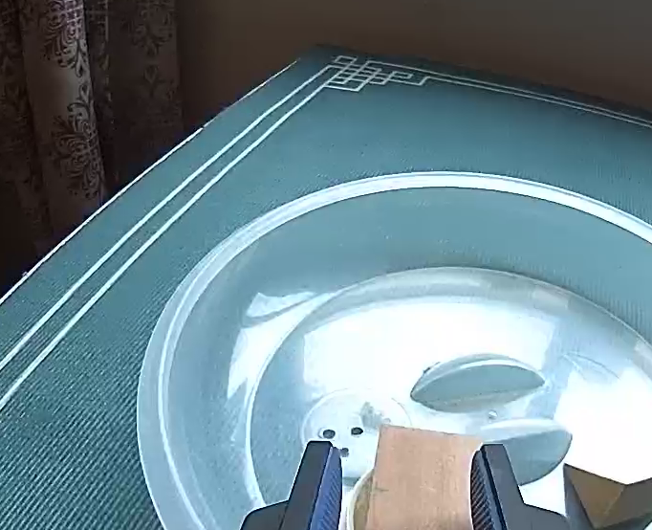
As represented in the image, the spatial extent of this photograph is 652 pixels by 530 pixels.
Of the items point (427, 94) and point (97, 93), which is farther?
point (97, 93)

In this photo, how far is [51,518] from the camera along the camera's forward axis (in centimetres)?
16.0

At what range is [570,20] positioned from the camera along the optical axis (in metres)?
0.457

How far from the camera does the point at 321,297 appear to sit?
0.782ft

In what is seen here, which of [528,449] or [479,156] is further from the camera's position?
[479,156]

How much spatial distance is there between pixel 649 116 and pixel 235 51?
0.429 metres

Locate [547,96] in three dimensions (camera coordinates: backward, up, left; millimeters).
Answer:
(-436, 139, -175)

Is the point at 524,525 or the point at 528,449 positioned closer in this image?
the point at 524,525

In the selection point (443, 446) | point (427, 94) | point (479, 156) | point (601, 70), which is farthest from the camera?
point (601, 70)

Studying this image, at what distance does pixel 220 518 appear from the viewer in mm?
138

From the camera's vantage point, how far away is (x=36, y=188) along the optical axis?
66.5 cm

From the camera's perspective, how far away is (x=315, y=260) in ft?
0.783

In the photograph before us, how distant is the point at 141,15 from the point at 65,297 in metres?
0.451

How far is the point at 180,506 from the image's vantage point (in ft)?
0.432

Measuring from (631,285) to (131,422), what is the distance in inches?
8.14

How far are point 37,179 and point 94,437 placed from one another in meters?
0.571

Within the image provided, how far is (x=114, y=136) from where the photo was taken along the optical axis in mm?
652

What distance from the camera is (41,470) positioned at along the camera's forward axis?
0.174 meters

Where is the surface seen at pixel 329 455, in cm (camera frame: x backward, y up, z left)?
(-11.2, -3.8, 0.0)

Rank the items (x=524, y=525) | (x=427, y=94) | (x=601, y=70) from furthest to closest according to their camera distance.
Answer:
(x=601, y=70)
(x=427, y=94)
(x=524, y=525)

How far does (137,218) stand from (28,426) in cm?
13.1

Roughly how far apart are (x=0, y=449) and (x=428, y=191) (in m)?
0.202

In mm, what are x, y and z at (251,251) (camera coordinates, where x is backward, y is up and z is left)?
(-219, 5, 28)
